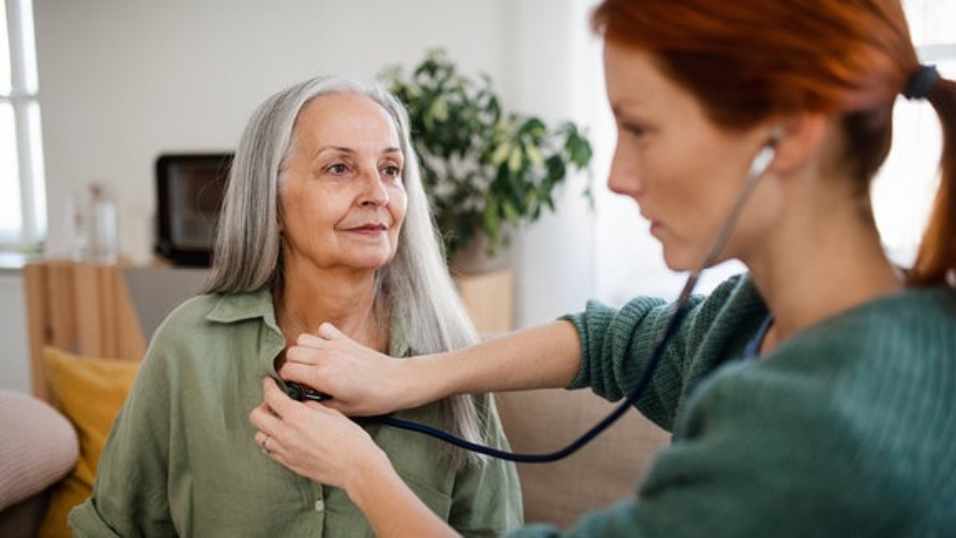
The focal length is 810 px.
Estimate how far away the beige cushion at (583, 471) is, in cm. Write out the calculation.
Edge pixels: (506, 438), (669, 438)
True size: about 34.6 cm
Size in the image = 669 - 506 = 163 px
Depth = focal length * true size / size in the image = 810 * 34.6 / 163 = 171.9 cm
